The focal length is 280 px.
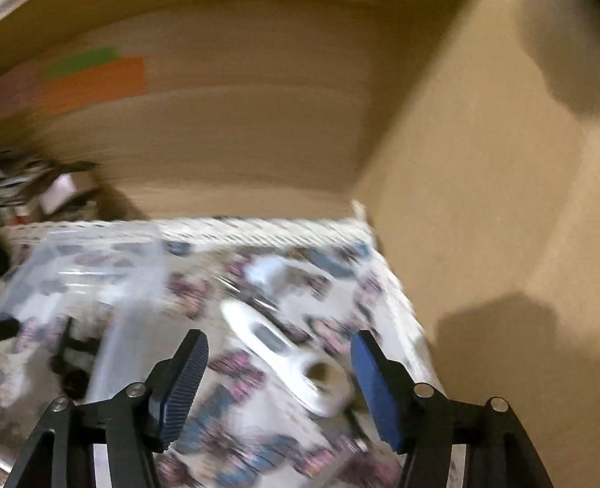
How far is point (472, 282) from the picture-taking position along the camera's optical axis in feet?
0.56

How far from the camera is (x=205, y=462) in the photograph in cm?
14.9

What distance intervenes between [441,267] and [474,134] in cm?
11.2

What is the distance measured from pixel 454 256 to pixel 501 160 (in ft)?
0.28

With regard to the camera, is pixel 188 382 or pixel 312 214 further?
pixel 312 214

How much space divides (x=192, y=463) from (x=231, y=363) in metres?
0.10

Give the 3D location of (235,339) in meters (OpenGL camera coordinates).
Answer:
(-0.062, -0.091, -0.250)

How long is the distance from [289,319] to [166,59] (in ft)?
1.23

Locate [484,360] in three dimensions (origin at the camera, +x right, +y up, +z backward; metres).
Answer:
(0.129, -0.075, -0.146)

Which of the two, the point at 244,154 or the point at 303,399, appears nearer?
the point at 303,399

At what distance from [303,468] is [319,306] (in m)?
0.17

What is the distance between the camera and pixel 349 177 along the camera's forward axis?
0.42m

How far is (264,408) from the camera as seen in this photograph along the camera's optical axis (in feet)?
0.64

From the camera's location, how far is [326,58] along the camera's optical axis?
316mm

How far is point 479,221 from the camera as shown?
0.17 metres

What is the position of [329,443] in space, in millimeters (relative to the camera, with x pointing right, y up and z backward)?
(26, -154, -173)

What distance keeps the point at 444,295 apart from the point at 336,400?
0.12 meters

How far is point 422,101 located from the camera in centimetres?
22.7

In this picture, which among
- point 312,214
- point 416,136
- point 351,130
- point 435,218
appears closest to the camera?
point 435,218

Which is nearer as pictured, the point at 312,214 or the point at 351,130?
the point at 351,130

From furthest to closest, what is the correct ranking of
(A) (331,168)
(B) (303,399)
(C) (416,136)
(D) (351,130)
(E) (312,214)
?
1. (E) (312,214)
2. (A) (331,168)
3. (D) (351,130)
4. (C) (416,136)
5. (B) (303,399)

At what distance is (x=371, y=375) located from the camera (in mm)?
85

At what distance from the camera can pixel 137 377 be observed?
0.20 meters
